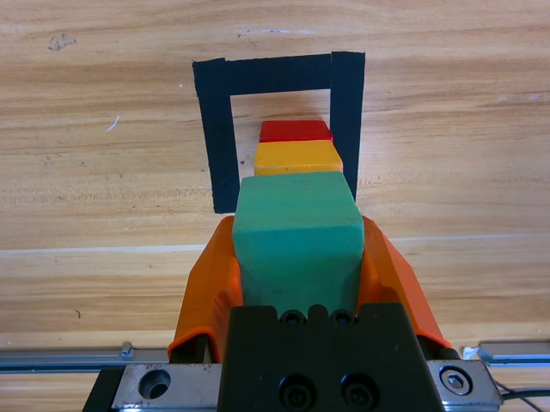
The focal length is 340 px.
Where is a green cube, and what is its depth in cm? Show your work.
Location: (296, 241)
Edge pixels: (234, 247), (364, 240)
Size in pixels = √((364 − 234)² + (247 − 240)²) = 130 px
True size ≈ 4.4 cm
Distance from the camera = focal length × true size ÷ size in pixels = 340 × 4.4 ÷ 130 = 11.5 cm
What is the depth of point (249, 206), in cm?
12.3
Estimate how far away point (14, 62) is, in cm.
20.4
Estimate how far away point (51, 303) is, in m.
0.29
